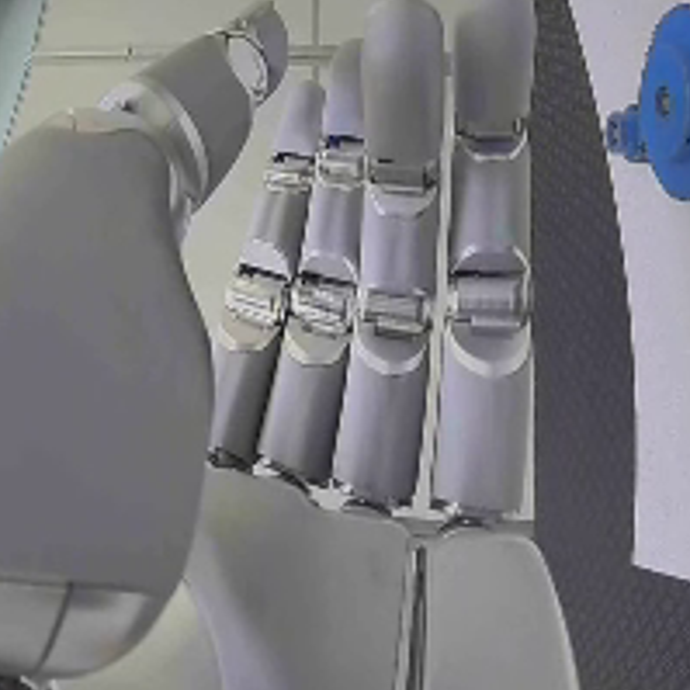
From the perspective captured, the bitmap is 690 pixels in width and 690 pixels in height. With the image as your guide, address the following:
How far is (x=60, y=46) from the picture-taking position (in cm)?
110.0

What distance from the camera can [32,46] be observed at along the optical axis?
1.08 m

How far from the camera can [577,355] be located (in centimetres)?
31.4

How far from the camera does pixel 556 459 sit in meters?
0.34

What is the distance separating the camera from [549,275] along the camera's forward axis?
1.143 feet

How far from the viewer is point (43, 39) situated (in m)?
1.10

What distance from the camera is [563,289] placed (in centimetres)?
32.9

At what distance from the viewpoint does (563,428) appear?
334 millimetres

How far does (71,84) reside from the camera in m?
1.08

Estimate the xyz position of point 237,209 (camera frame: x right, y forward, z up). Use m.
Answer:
(-0.222, 0.961, 0.226)

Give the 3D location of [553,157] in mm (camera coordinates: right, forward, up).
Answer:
(154, 325, 95)
